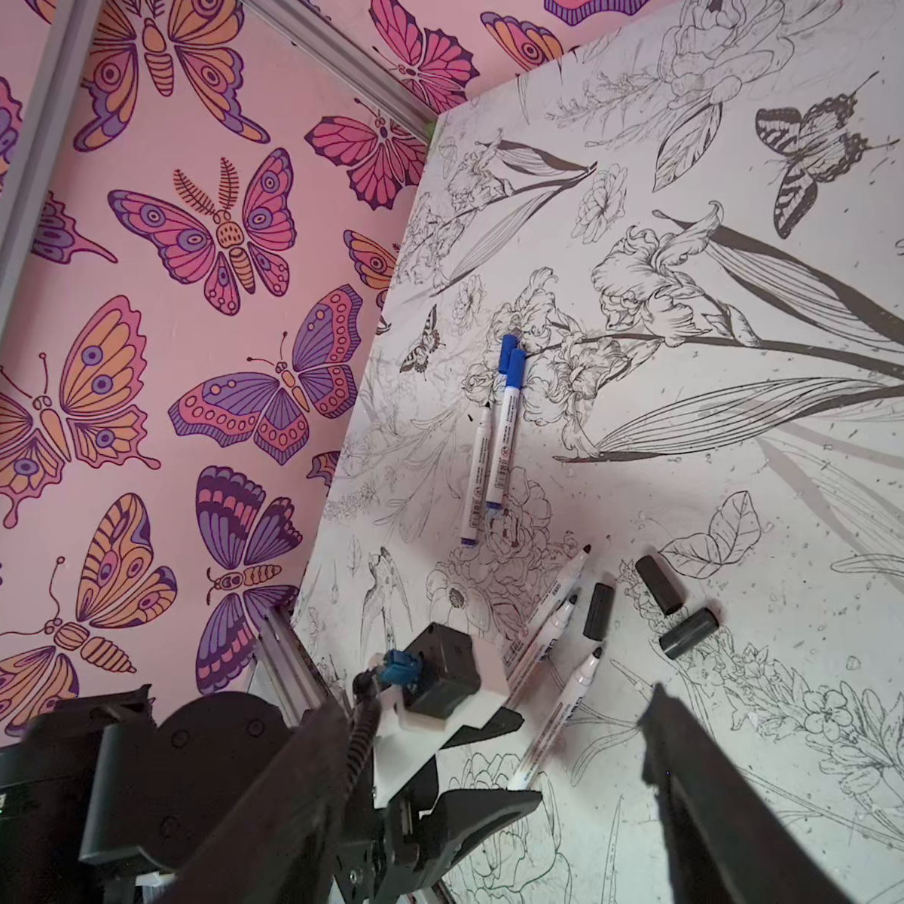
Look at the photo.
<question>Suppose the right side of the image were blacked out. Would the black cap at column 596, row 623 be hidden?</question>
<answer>yes</answer>
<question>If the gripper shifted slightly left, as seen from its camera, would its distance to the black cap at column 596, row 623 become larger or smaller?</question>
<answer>larger</answer>
